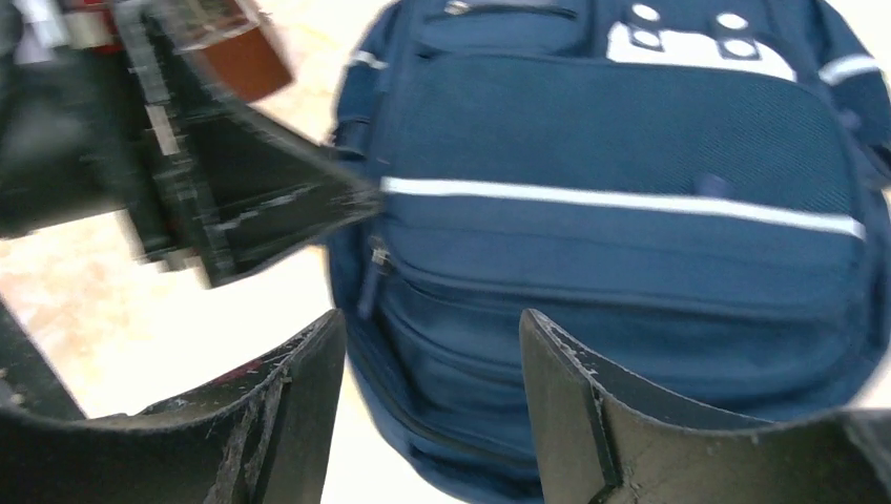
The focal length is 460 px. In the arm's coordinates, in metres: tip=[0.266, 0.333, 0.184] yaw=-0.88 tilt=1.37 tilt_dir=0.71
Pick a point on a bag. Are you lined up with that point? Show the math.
Bag: pixel (617, 149)
Where the gripper would land if lowered vertically: (457, 384)
Offset right in the image ≈ 0.090 m
Offset up in the image ≈ 0.111 m
Image right, in the arm's axes = (cos(yaw), sin(yaw)) = (cos(-0.88), sin(-0.88)) = (0.637, -0.771)
Image up, in the arm's axes = (-sin(yaw), cos(yaw)) = (0.771, 0.637)
Move = offset right · image right + offset up · image up = 0.090 · (0.637, -0.771) + 0.111 · (0.771, 0.637) = (0.143, 0.001) m
Target = tip + move = (0.266, 0.333) + (0.143, 0.001) = (0.409, 0.334) m
Distance to move = √(0.143² + 0.001²) = 0.143 m
Lined up (within 0.02 m)? 0.143 ≥ 0.02, so no
